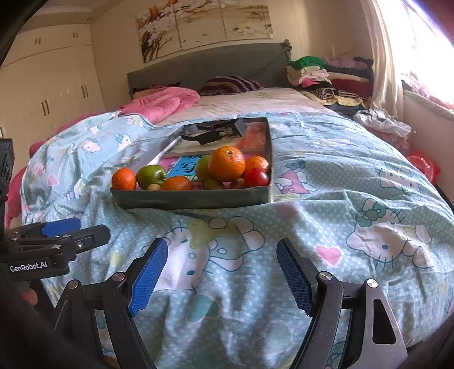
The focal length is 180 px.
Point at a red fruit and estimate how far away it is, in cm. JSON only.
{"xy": [254, 177], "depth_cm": 17.8}
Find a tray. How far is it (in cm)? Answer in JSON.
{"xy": [196, 199], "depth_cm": 18.8}
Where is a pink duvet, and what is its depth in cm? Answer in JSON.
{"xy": [155, 106], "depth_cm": 77.2}
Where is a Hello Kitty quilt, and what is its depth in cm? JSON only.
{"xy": [357, 210], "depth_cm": 15.5}
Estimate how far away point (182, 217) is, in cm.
19.5
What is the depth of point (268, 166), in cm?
20.1
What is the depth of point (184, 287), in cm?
13.7
